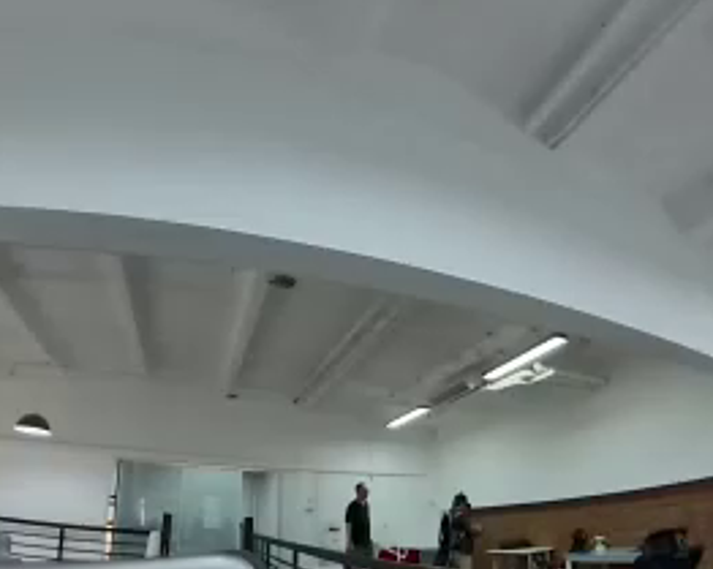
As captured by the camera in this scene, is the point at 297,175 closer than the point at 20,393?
Yes

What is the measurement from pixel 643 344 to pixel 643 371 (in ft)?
8.71

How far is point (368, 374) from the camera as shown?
5.95m

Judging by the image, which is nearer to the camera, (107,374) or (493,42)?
(493,42)

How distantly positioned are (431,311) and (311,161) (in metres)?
3.15

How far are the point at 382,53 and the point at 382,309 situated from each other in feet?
8.68

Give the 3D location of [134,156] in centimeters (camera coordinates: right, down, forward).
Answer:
(-77.0, -49.3, 137.3)

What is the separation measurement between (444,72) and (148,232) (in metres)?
1.96

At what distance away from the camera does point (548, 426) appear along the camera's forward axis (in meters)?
5.31

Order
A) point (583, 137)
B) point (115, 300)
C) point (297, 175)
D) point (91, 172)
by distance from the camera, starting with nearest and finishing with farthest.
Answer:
point (91, 172), point (297, 175), point (583, 137), point (115, 300)

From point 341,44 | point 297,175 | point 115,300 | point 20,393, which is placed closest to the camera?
point 297,175

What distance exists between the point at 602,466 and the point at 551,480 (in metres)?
0.85

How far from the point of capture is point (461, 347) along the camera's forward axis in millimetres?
5238

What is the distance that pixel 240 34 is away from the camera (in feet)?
6.52

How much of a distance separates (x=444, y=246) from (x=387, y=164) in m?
0.44

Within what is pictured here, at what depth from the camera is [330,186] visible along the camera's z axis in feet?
5.33

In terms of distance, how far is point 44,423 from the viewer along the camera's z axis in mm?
4315

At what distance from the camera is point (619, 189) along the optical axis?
9.108ft

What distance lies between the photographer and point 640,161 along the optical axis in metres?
2.74

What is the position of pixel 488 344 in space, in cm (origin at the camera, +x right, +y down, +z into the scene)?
(163.1, 69.0, 502.2)

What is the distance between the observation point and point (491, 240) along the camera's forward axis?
1.84m

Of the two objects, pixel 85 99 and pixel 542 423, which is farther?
pixel 542 423

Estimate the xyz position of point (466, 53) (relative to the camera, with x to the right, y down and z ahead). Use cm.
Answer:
(63.0, -131.5, 230.3)
